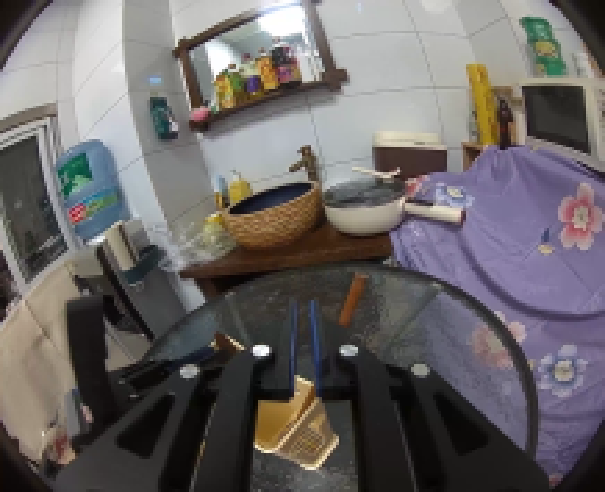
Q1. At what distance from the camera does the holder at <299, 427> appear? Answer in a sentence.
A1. It's about 13.5 cm away.

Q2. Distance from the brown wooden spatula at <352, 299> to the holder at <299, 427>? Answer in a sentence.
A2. I'd say 11.0 cm.

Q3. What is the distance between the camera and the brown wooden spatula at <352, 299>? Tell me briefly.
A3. 13.5 cm from the camera.

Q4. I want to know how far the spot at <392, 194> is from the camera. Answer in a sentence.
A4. That's 62.5 cm.

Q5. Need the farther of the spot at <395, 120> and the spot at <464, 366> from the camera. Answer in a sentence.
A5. The spot at <395, 120> is farther.

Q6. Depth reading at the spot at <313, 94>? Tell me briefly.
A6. Roughly 87.2 cm from the viewpoint.

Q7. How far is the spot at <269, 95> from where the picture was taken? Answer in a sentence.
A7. It's roughly 82.1 cm from the lens.

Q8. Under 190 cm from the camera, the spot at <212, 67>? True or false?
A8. true

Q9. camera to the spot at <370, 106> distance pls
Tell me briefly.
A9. Roughly 85.8 cm from the viewpoint.

